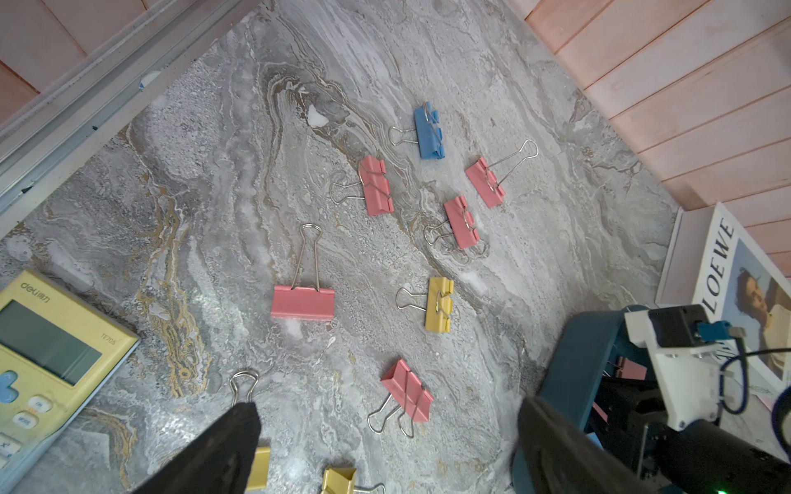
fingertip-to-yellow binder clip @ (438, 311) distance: 17.9 cm
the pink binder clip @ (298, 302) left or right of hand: left
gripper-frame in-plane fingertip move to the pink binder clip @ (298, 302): 7.5 cm to the left, 5.0 cm down
